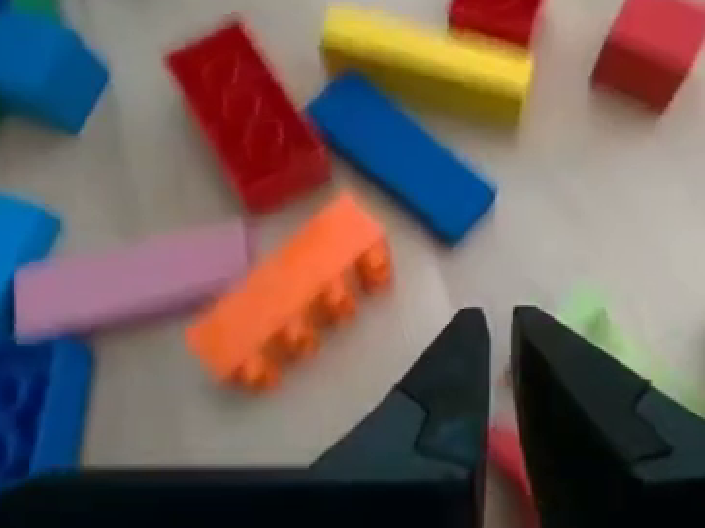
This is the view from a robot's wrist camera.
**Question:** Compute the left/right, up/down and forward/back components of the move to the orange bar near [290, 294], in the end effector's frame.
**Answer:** It's 53 millimeters to the left, 23 millimeters down and 69 millimeters forward in the gripper's frame.

